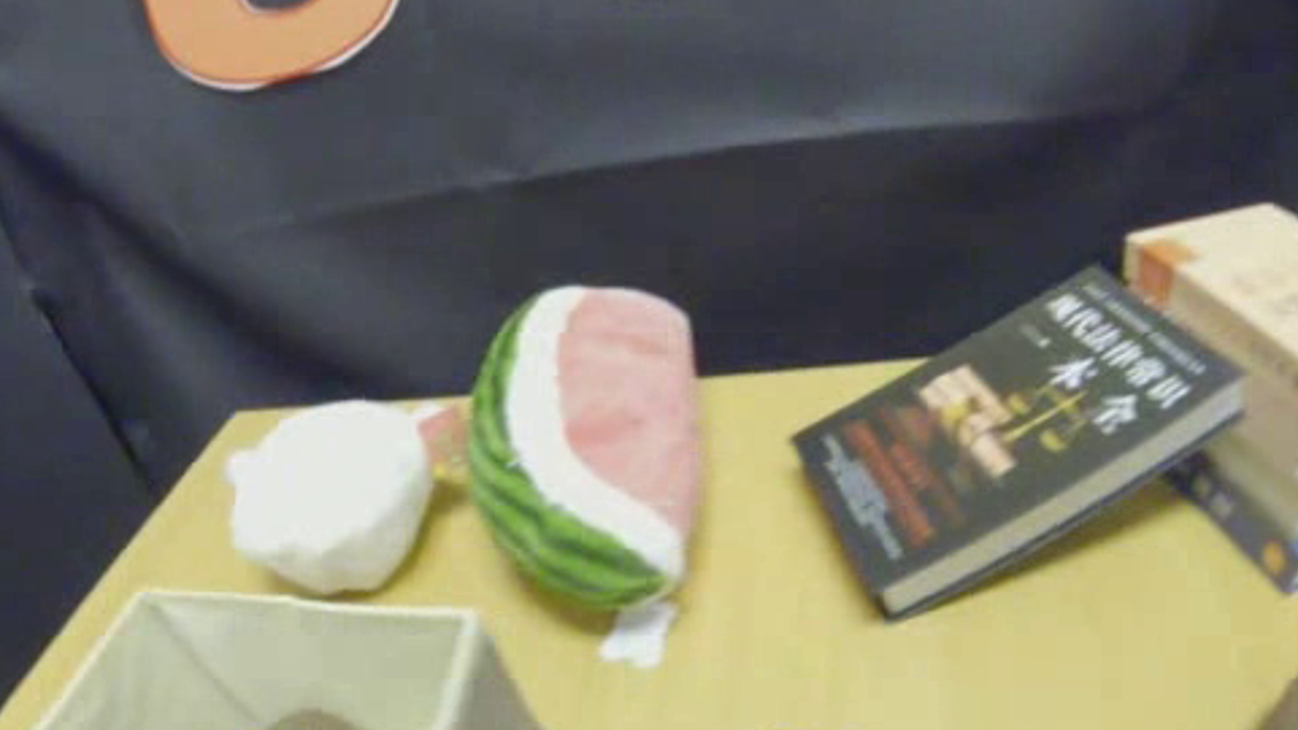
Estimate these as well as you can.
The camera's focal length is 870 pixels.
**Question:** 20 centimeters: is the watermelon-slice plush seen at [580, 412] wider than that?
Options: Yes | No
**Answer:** No

